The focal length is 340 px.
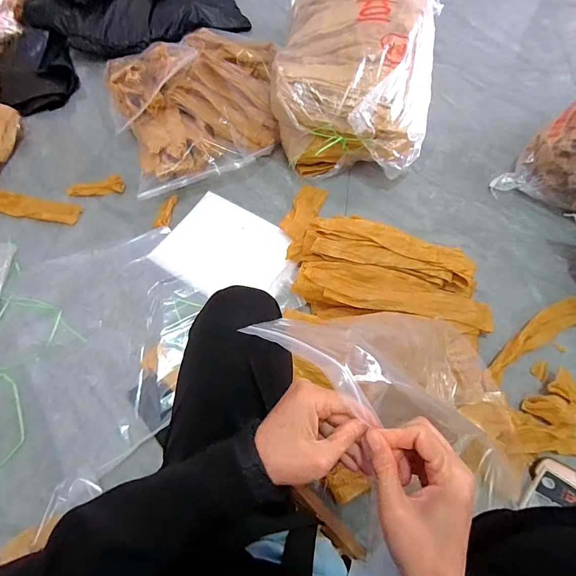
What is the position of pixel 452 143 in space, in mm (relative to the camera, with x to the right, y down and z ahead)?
(519, -458, 1037)

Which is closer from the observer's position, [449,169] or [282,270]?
[282,270]

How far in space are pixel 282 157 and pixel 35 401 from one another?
89.1cm

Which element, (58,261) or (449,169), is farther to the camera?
(449,169)

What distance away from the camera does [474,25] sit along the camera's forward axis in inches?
51.00

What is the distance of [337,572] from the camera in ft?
1.150

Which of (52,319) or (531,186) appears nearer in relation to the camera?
(52,319)

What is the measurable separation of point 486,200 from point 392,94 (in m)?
0.402

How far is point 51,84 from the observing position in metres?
1.138

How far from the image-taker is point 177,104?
1006 millimetres

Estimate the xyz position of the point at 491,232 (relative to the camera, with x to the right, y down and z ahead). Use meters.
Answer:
(0.563, -0.153, 0.915)

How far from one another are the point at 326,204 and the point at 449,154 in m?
0.431

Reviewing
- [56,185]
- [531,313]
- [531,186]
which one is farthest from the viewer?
[56,185]

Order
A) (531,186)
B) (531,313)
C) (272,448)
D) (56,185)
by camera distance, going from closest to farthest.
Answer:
1. (272,448)
2. (531,313)
3. (531,186)
4. (56,185)

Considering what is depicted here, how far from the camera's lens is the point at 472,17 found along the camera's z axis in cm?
131.7

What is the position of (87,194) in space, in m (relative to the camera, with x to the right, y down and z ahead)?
(-0.573, -0.270, 0.972)

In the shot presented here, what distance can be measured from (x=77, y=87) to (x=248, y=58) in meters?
0.626

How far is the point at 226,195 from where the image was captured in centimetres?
98.1

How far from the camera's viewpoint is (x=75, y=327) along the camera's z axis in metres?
0.829

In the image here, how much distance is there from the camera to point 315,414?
0.281 meters

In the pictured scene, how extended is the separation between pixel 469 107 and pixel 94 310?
1.289 meters

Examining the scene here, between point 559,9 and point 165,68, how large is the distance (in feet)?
7.048

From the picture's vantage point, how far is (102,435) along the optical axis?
0.728 m
